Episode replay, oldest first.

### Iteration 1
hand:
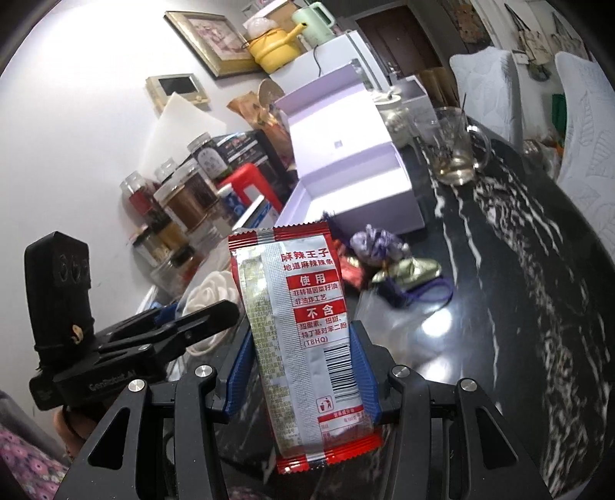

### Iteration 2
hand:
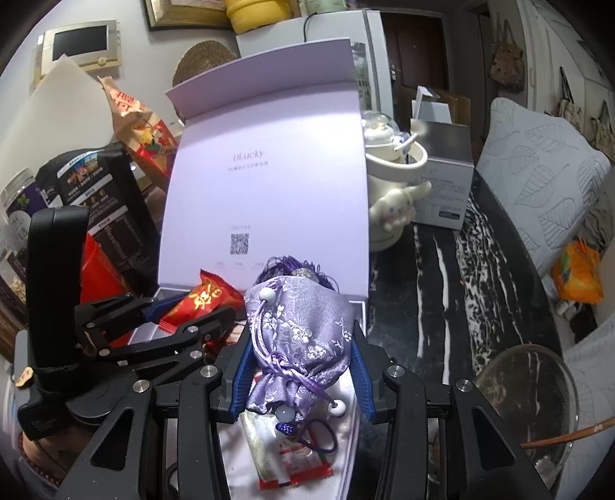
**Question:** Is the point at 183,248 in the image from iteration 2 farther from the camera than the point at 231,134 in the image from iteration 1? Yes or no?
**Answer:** no


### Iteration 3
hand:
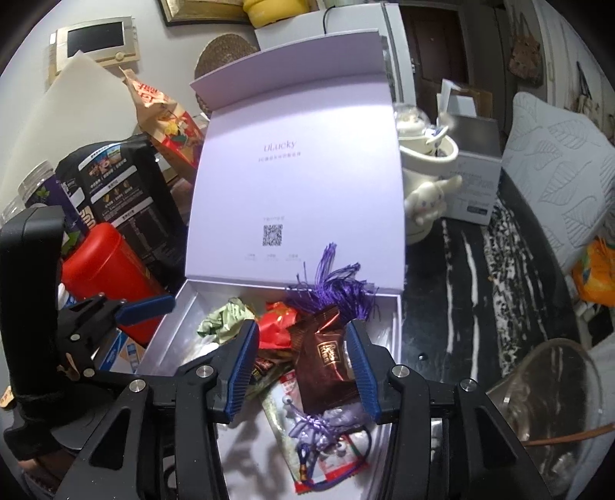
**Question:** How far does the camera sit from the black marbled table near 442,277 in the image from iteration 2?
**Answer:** 24.9 centimeters

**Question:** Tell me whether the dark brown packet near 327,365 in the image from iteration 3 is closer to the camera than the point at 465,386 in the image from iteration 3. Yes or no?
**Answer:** no

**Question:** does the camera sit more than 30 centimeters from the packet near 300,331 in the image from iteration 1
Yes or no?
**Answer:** no

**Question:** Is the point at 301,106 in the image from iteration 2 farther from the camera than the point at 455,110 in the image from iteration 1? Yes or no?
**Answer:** no

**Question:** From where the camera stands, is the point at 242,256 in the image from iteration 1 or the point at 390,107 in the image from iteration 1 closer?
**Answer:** the point at 242,256 in the image from iteration 1

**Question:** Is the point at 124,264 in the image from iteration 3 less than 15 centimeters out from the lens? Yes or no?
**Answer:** no

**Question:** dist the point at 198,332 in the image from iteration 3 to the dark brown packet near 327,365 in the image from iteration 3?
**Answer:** 14.3 centimeters

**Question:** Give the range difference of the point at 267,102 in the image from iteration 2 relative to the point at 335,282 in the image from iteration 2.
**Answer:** 3.4 centimeters

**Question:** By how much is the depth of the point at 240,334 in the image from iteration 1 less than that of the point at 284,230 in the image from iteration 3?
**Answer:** 10.3 centimeters

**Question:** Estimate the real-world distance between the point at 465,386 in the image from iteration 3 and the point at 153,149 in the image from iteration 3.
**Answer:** 35.1 centimeters

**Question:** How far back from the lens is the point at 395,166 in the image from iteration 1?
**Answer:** 43.7 centimeters

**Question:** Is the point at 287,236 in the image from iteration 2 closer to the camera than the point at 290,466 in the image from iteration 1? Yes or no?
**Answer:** no

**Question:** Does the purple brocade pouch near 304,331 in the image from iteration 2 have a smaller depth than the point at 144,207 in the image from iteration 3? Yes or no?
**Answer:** yes

